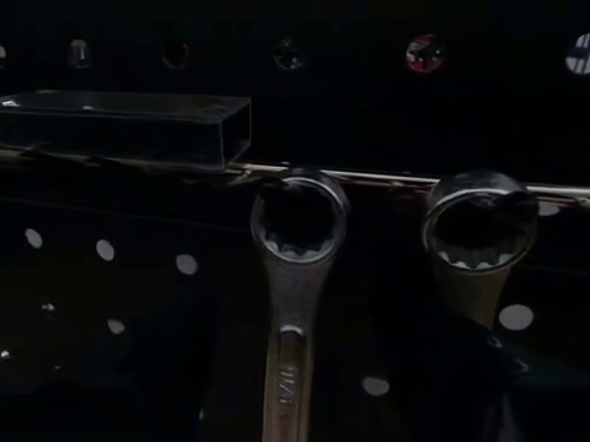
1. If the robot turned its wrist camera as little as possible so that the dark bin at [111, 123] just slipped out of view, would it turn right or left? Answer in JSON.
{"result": "right"}
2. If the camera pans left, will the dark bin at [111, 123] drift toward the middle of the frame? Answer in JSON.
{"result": "yes"}
